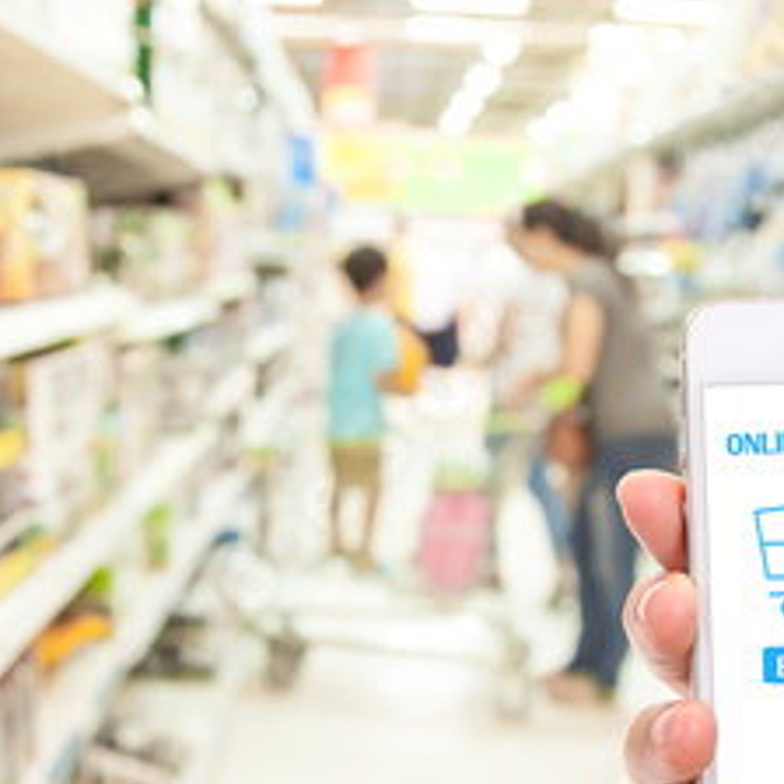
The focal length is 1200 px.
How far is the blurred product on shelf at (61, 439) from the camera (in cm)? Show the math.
Edges: (66, 346), (66, 535)
Actual span ~ 29.7 cm
Span in pixels = 535 - 346 = 189 px
Distance = focal length * actual span / span in pixels = 1200 * 29.7 / 189 = 188.6 cm
